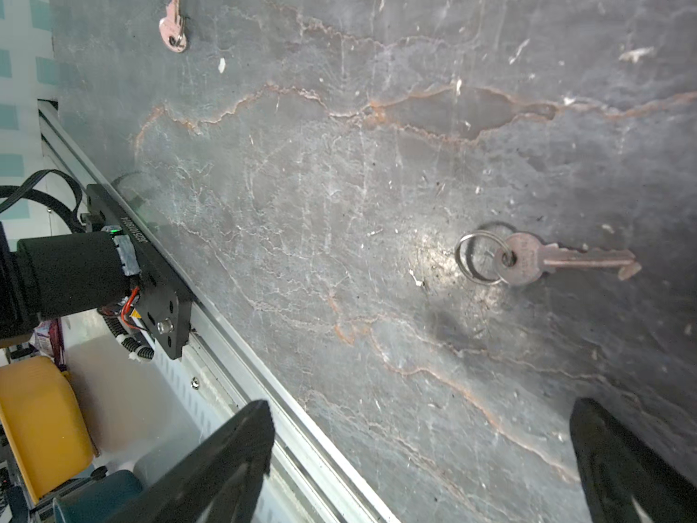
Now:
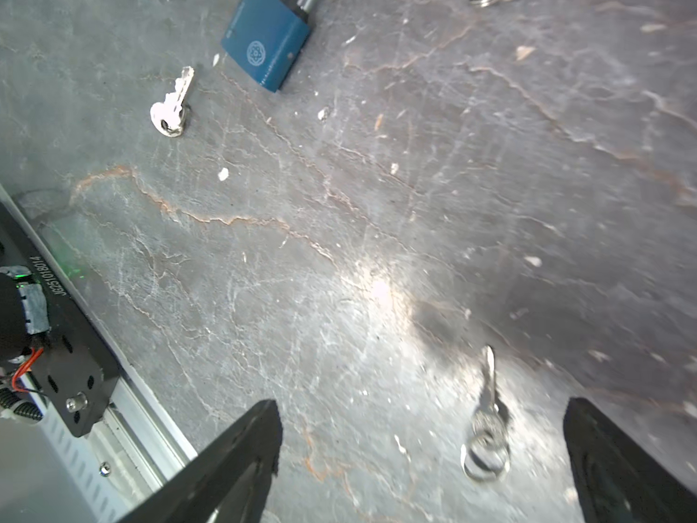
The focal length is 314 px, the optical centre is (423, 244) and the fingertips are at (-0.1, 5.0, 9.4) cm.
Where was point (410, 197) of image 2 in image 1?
out of view
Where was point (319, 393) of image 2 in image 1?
[333, 251]
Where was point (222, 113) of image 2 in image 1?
[210, 3]
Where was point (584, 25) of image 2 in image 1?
out of view
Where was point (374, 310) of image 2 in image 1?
[365, 135]
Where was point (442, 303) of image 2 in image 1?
[427, 89]
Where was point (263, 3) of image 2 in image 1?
out of view
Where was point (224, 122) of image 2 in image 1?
[213, 12]
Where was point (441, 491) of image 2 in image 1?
[467, 319]
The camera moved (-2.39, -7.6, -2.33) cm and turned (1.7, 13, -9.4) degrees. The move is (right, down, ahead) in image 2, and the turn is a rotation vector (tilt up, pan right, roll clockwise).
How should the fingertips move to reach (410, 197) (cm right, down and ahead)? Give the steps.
In image 1: out of view, so can't triangulate
Estimated depth ≈ 14.1 cm
Right of the camera = (x - centre x) · depth / focal length = (410 - 423) · 14.1 / 314 = -0.6 cm
Down from the camera = (y - centre y) · depth / focal length = (197 - 244) · 14.1 / 314 = -2.1 cm
From the fingertips = (right, down, depth) - fingertips = (-0.6, -2.1, 14.1) - (-0.1, 5.0, 9.4) = (-0.5, -7.1, 4.7) cm
If I closed now, would that point be between the fingertips? no
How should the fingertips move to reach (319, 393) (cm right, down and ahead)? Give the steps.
In image 1: (333, 251)
Lens distortion: small
Without the rotation = (333, 251) rotated by (-1.7, -13, 9.4) degrees = (249, 239)
Parallax in y = 239 - 393 = -154 px
Pixels from centre = 239 - 244 = -5 px
Depth = (focal length · move down - pixels from centre · move ahead) / parallax = (314 · (-7.6) - (-5) · (-2.33)) / (-154) = (-2386.4 - 11.65) / (-154) = -2398.05 / (-154) = 15.6 cm
Right of the camera ≈ -5.2 cm
Down from the camera ≈ 7.0 cm
From the fingertips = (right, down, depth) - fingertips = (-5.2, 7.0, 15.6) - (-0.1, 5.0, 9.4) = (-5.1, 2.0, 6.2) cm
If I closed now, would that point be between the fingertips? no
